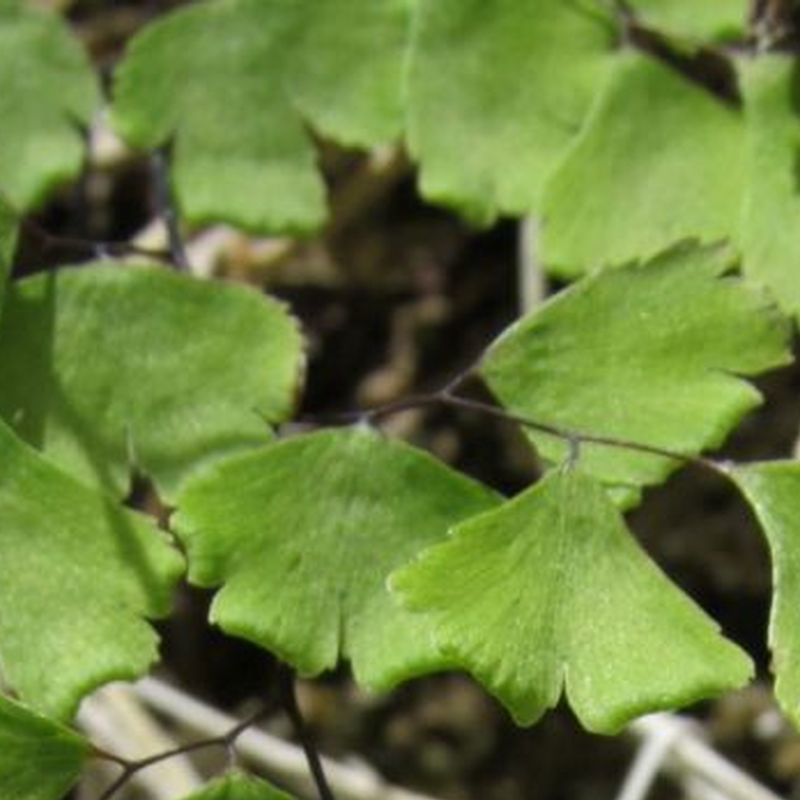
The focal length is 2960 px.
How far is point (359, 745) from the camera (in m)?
0.14
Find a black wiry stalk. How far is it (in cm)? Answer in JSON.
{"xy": [168, 208], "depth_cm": 12.4}
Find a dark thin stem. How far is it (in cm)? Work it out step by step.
Position in the image: (518, 421)
Edge pixels: (316, 421), (729, 463)
Size in pixels = sqrt((729 - 316)^2 + (463 - 421)^2) = 415 px
Actual size: about 1.7 cm
Depth = focal length * actual size / size in pixels = 2960 * 1.7 / 415 = 12.1 cm
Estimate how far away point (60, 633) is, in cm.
11.4
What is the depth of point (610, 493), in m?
0.12
